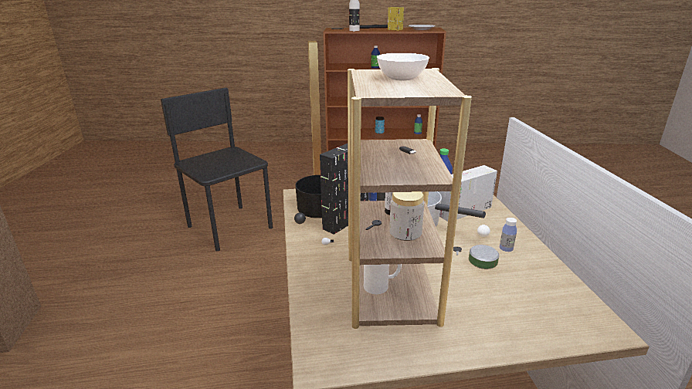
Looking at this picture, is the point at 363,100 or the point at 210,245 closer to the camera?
the point at 363,100

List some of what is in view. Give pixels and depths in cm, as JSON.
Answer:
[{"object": "jar", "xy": [406, 215], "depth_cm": 100.8}, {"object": "bottle", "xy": [508, 235], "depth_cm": 132.7}, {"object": "can", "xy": [483, 256], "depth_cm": 126.9}, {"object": "bowl", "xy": [402, 67], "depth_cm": 91.3}]

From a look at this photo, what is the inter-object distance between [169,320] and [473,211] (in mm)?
1544

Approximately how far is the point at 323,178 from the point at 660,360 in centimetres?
103.8

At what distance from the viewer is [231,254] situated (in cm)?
258.1

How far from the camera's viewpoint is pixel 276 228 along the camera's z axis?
2.841 meters

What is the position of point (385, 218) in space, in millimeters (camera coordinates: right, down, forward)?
(102, 64, 1142)

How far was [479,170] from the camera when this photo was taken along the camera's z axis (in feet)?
5.068

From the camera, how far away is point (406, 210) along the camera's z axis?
1.002m

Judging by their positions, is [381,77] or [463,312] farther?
[463,312]

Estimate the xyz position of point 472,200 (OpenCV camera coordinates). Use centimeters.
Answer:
(44.5, 2.0, 153.6)

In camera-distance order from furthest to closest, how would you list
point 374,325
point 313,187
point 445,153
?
point 313,187 > point 445,153 > point 374,325

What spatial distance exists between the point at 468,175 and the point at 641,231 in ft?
1.738

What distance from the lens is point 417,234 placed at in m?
1.039

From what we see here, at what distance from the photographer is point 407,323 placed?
106.7 centimetres

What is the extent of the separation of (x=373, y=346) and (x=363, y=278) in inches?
9.25

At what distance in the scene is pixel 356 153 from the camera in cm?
85.7

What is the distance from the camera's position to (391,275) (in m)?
1.174
